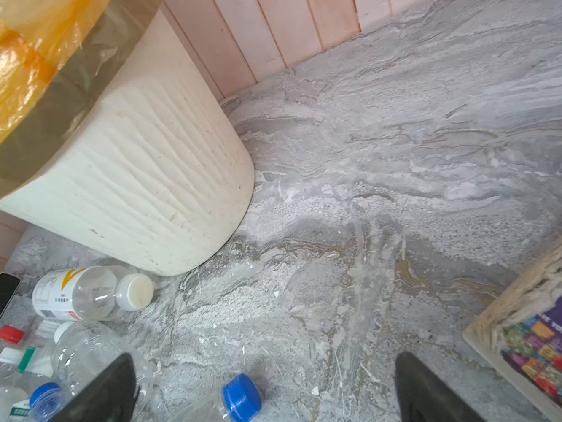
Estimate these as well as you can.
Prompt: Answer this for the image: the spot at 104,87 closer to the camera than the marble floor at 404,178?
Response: Yes

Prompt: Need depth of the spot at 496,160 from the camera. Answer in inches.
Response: It's about 10.2 in away.

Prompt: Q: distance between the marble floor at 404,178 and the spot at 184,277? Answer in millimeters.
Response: Roughly 276 mm.

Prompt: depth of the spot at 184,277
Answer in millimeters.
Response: That's 353 mm.

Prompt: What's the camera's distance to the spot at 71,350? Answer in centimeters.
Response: The camera is 28.9 cm from the spot at 71,350.

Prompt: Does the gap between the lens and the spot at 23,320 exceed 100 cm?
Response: No

